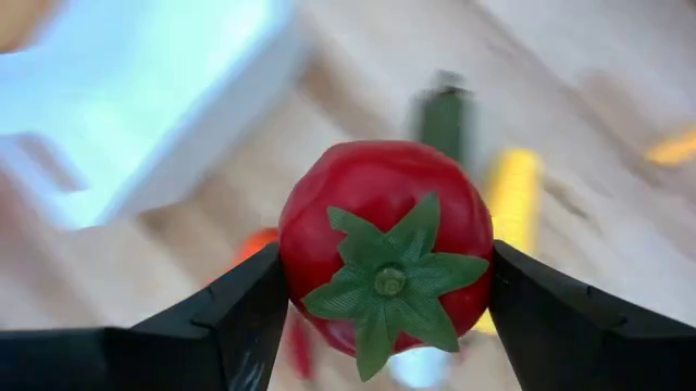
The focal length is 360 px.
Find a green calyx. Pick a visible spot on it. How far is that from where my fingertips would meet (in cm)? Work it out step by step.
Where the fingertips would meet: at (386, 258), depth ≈ 10.9 cm
Green calyx: at (385, 288), depth ≈ 8.2 cm
Forward = object depth - fingertip depth = 8.2 - 10.9 = -2.7 cm
Right of the fingertips ≈ -0.3 cm
Down from the fingertips ≈ 0.2 cm
Straight-line distance = sqrt(forward^2 + right^2 + down^2) = sqrt((-2.7)^2 + (-0.3)^2 + 0.2^2) = 2.7 cm
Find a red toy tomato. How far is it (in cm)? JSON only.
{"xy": [385, 227], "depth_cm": 8.4}
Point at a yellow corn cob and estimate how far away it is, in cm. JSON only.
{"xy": [513, 196], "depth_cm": 22.0}
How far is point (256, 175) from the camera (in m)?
0.28
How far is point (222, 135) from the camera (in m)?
0.24
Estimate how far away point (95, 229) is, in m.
0.31
